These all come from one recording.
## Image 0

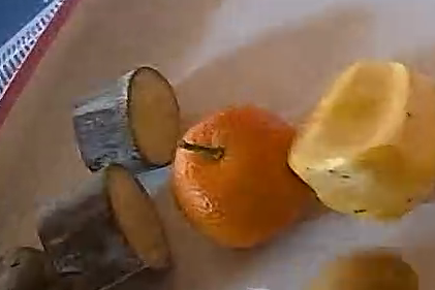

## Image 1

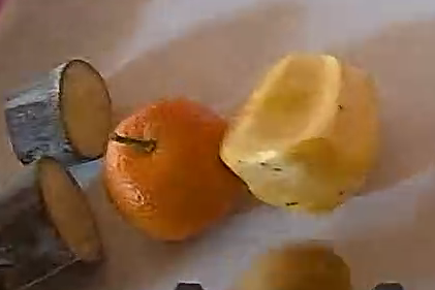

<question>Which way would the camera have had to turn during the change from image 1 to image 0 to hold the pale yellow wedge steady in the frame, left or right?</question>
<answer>right</answer>
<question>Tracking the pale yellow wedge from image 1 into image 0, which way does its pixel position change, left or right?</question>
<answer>right</answer>
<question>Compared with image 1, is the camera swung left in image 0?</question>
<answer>yes</answer>
